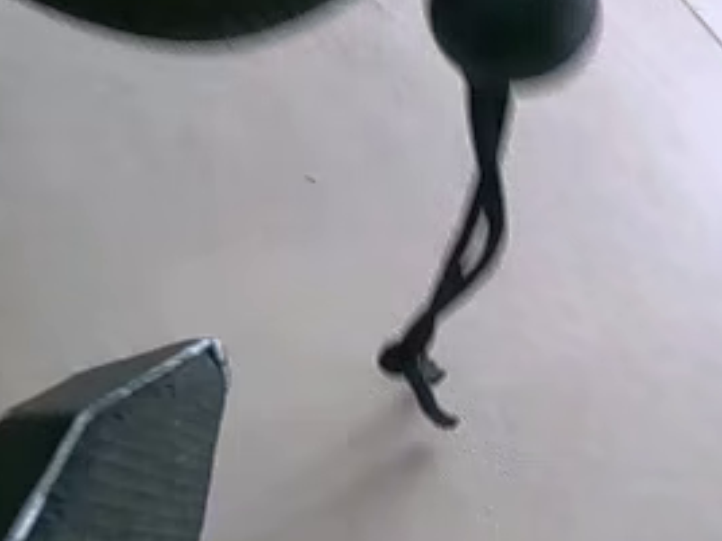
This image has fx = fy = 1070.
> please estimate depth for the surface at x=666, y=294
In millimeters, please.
202 millimeters
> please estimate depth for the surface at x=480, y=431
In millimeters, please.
170 millimeters
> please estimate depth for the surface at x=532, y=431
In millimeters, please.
173 millimeters
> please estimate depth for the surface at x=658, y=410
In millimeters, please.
183 millimeters
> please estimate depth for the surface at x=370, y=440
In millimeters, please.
164 millimeters
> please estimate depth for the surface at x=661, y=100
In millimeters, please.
243 millimeters
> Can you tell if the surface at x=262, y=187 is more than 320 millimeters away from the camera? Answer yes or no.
No
